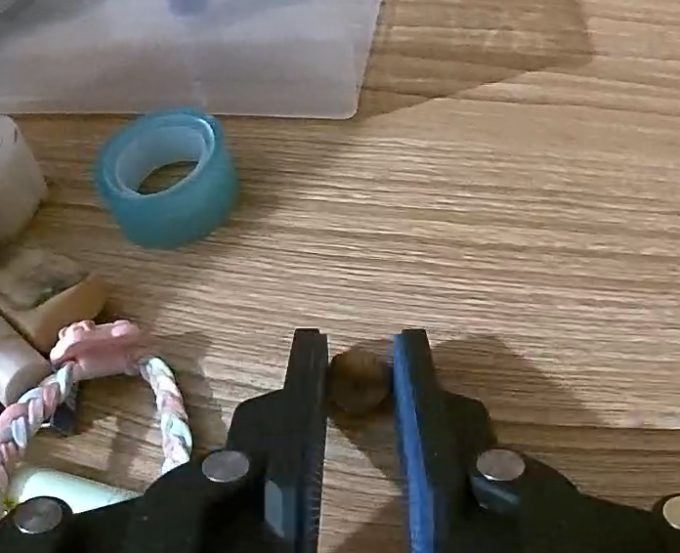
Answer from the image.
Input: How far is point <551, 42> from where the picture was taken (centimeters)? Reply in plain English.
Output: Approximately 19.7 cm.
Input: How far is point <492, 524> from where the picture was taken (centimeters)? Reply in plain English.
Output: Approximately 7.4 cm.
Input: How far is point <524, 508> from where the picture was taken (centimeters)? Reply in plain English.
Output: Approximately 7.2 cm.
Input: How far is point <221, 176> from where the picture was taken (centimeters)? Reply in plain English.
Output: Approximately 15.7 cm.
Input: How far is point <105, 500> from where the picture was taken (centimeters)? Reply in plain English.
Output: Approximately 10.8 cm.
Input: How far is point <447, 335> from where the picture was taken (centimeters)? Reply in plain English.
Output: Approximately 13.7 cm.
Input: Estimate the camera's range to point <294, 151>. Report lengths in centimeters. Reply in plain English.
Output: I'd say 17.7 cm.
